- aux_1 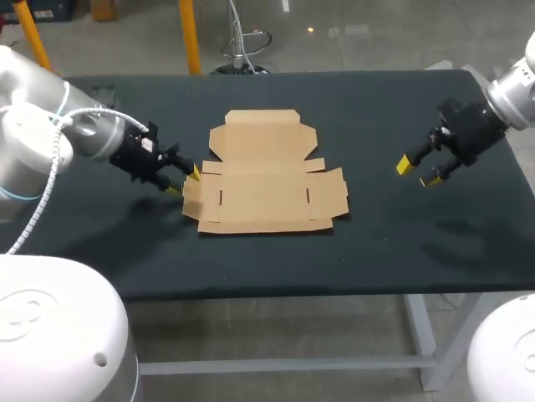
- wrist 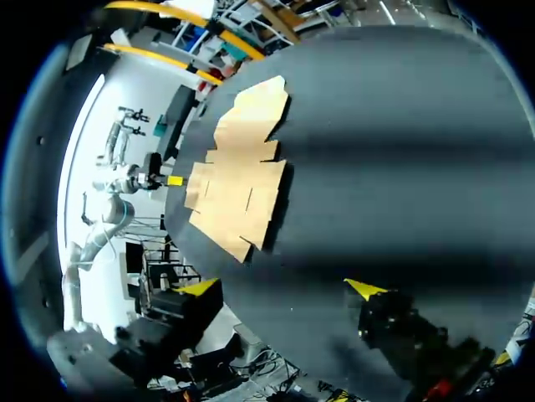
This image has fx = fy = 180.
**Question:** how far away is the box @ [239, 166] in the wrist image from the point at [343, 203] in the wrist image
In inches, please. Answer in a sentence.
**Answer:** They're about 8.9 inches apart.

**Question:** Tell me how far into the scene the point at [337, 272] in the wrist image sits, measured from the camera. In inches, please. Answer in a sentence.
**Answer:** The point at [337, 272] in the wrist image sits about 7.6 inches away.

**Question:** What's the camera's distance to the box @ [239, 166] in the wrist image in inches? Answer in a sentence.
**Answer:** That's 13.4 inches.

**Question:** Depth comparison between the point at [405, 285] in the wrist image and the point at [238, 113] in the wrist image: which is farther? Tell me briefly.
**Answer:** The point at [238, 113] in the wrist image, I'd say.

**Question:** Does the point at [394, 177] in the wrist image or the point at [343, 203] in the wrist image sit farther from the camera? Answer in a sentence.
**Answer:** The point at [343, 203] in the wrist image is farther.

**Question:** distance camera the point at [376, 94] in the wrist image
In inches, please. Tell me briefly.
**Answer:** Approximately 7.0 inches.

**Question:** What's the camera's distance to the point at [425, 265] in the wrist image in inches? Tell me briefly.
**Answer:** 5.1 inches, roughly.

